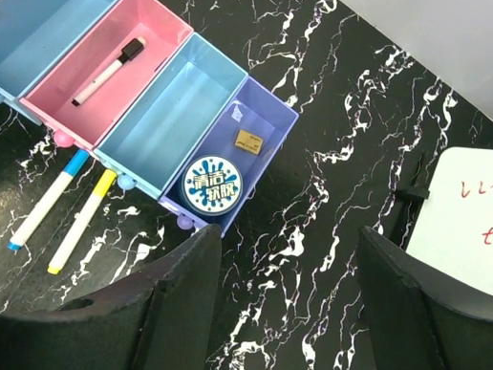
1. Straight-line distance from the fingertips of the gripper to the blue-capped marker at pixel (60, 185): greater than 20 cm? (Y/N)
Y
2. Tell me: right or left, which way does the end light blue bin at pixel (32, 25) have to move to be centred across the width of the photo?
right
3. Which way does the blue-capped marker at pixel (60, 185) have to go in the picture to reach the end light blue bin at pixel (32, 25)? Up or down?
up
